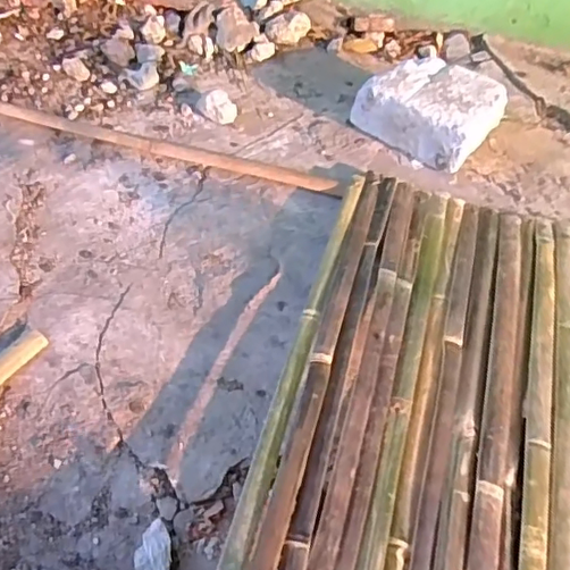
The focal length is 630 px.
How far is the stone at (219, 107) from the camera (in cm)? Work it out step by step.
Endpoints: (221, 89), (221, 125)
Physical span ≈ 7.1 cm
Span in pixels = 125 - 89 = 36 px
Distance from the camera = focal length * physical span / span in pixels = 630 * 7.1 / 36 = 124.2 cm
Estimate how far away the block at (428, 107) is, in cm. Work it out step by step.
Endpoints: (369, 78), (485, 140)
Physical span ≈ 24.8 cm
Span in pixels = sqrt((485 - 369)^2 + (140 - 78)^2) = 132 px
Distance from the camera = focal length * physical span / span in pixels = 630 * 24.8 / 132 = 118.4 cm
